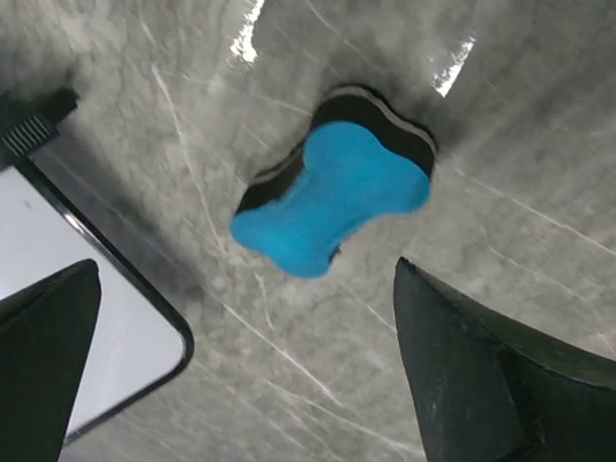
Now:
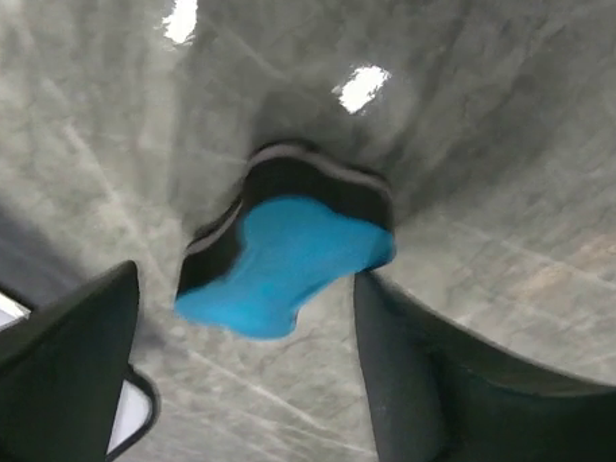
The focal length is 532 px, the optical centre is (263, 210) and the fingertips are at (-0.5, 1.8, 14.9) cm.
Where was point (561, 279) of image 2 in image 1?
[566, 243]
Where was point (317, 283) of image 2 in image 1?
[356, 218]
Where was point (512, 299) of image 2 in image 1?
[522, 263]
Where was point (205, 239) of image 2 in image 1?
[266, 175]
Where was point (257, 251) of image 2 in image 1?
[313, 173]
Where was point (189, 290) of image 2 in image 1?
[247, 209]
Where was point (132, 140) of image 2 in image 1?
[205, 82]
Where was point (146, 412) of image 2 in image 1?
[179, 354]
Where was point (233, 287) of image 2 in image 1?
[286, 210]
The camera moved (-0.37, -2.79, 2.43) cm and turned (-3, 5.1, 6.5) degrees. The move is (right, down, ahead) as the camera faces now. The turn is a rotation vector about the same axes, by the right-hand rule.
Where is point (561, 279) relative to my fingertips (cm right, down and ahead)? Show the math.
In image 1: (566, 243)
Lens distortion: small
Without the rotation = (566, 243) rotated by (3, -5.1, -6.5) degrees = (506, 184)
Parallax in y = 184 − 279 = -95 px
Pixels from centre = 184 − 210 = -26 px
Depth = (focal length × move down − pixels from centre × move ahead) / parallax = (532 × (-2.79) − (-26) × 2.43) / (-95) = (-1484.28 − (-63.18)) / (-95) = -1421.1 / (-95) = 15.0 cm
Right of the camera = (x − centre x) × depth / focal length = (561 − 263) × 15.0 / 532 = 8.4 cm
Down from the camera = (y − centre y) × depth / focal length = (279 − 210) × 15.0 / 532 = 1.9 cm
From the fingertips = (right, down, depth) − fingertips = (8.4, 1.9, 15.0) − (-0.5, 1.8, 14.9) = (8.9, 0.1, 0.1) cm
If I closed now, would that point be between the fingertips? no
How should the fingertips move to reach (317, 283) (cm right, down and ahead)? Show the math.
In image 1: (356, 218)
Lens distortion: small
Without the rotation = (356, 218) rotated by (3, -5.1, -6.5) degrees = (307, 182)
Parallax in y = 182 − 283 = -101 px
Pixels from centre = 182 − 210 = -28 px
Depth = (focal length × move down − pixels from centre × move ahead) / parallax = (532 × (-2.79) − (-28) × 2.43) / (-101) = (-1484.28 − (-68.04)) / (-101) = -1416.24 / (-101) = 14.0 cm
Right of the camera = (x − centre x) × depth / focal length = (317 − 263) × 14.0 / 532 = 1.4 cm
Down from the camera = (y − centre y) × depth / focal length = (283 − 210) × 14.0 / 532 = 1.9 cm
From the fingertips = (right, down, depth) − fingertips = (1.4, 1.9, 14.0) − (-0.5, 1.8, 14.9) = (1.9, 0.1, -0.9) cm
If I closed now, would that point be between the fingertips? yes
